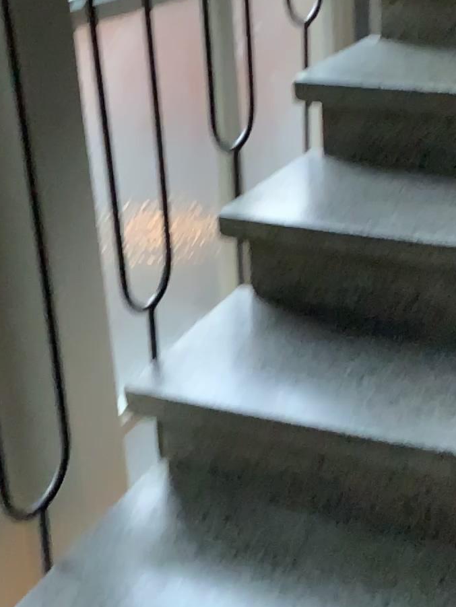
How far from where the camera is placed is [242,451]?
1553 millimetres

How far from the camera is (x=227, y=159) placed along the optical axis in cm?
256

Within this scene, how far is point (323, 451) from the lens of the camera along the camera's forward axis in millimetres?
1489

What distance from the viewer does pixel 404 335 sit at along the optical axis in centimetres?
170

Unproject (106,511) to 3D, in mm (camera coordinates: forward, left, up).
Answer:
(1972, 216, -373)

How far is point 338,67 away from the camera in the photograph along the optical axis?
83.0 inches

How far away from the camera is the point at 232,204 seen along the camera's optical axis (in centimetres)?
187

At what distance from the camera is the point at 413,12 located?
7.02 feet

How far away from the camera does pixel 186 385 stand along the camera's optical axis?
1.59 m

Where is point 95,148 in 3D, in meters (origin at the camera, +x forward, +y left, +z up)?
(1.55, 0.19, 0.22)

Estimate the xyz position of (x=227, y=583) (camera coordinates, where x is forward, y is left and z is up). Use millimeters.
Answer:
(1445, 0, -368)

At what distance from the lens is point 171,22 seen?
94.4 inches
